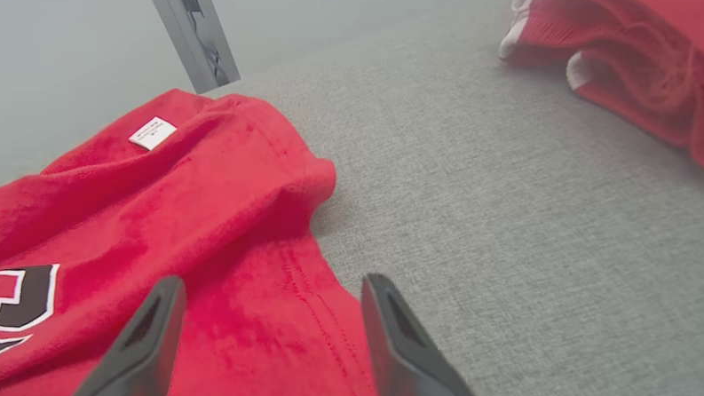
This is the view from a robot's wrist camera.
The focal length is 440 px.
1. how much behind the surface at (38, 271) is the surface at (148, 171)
5.8 cm
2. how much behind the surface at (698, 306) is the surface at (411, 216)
4.4 cm
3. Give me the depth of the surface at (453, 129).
22.7 cm
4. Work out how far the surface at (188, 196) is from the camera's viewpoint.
21.1 cm
